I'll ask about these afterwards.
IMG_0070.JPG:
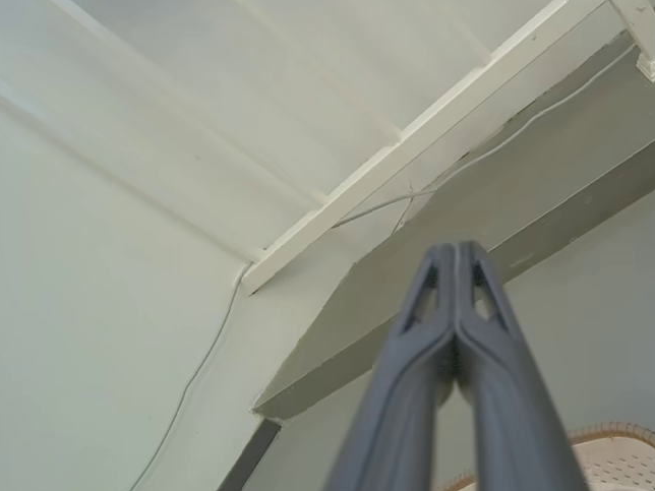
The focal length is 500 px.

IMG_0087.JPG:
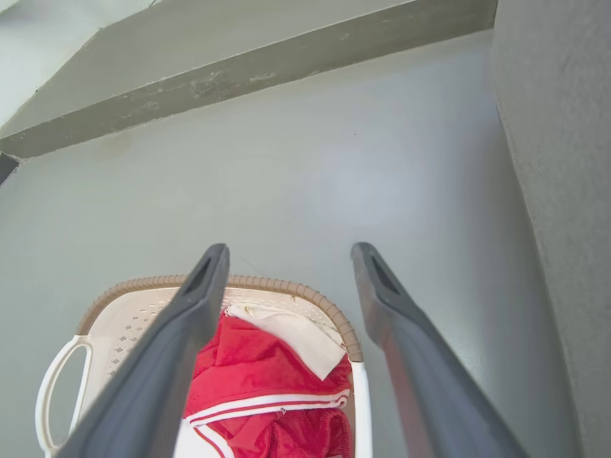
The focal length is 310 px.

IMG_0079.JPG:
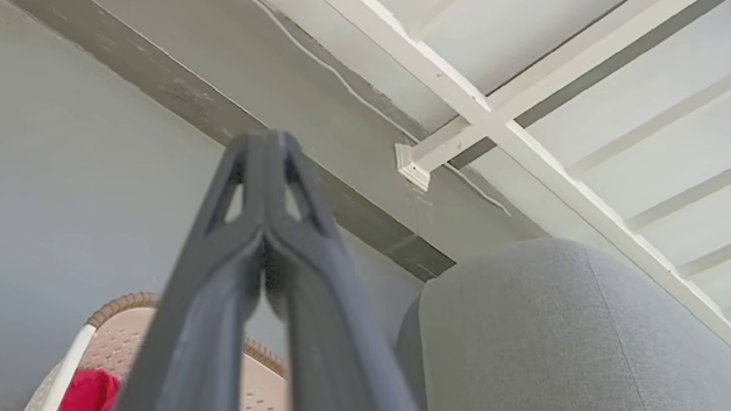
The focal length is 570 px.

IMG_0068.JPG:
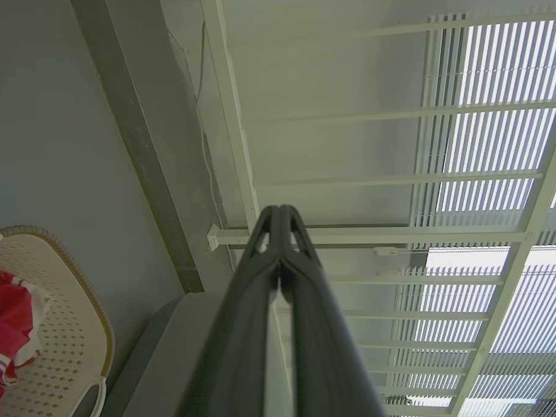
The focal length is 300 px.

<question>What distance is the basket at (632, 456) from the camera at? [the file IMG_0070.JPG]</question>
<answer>365mm</answer>
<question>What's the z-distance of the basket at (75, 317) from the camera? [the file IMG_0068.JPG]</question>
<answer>449mm</answer>
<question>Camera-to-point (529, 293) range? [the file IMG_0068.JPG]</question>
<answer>1127mm</answer>
